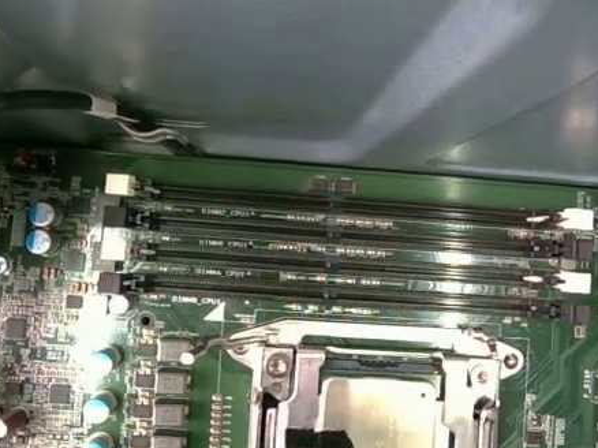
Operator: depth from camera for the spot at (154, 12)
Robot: 0.087 m
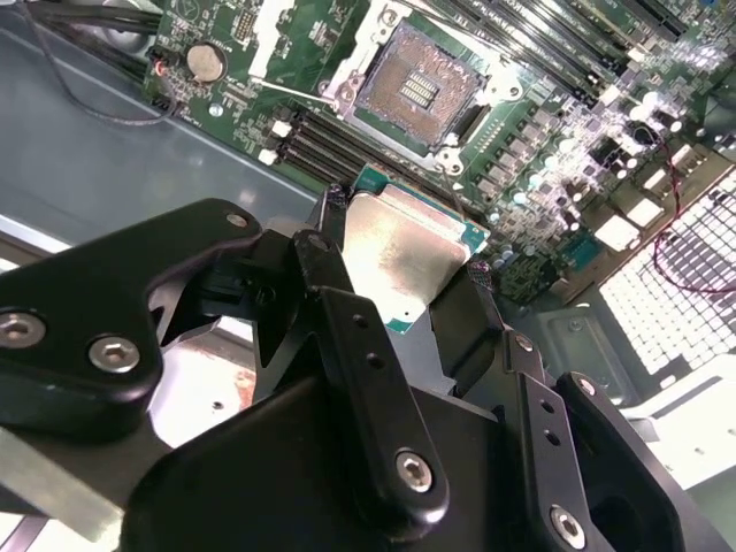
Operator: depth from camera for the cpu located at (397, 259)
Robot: 0.149 m
